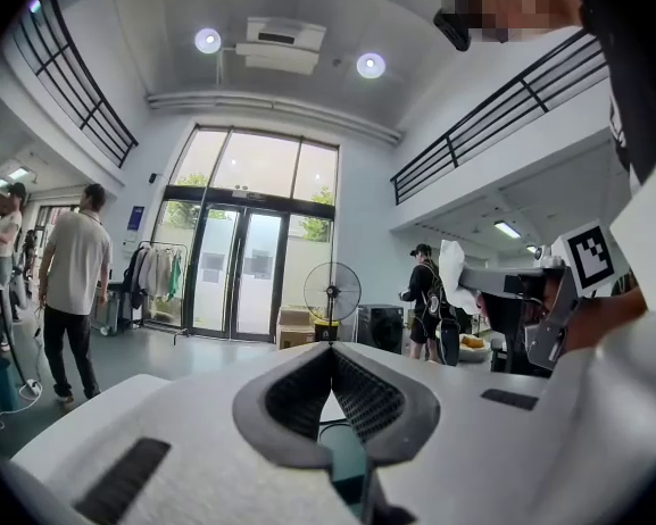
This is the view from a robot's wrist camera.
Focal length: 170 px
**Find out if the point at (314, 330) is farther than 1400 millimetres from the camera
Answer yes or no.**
yes

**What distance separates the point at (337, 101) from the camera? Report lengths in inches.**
approx. 122.0 inches

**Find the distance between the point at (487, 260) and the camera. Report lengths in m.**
approx. 4.810 metres

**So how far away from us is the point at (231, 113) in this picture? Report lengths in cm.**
approx. 285.2 centimetres

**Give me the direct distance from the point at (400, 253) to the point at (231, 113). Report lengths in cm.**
approx. 511.2 centimetres

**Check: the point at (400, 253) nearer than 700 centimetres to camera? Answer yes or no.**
yes

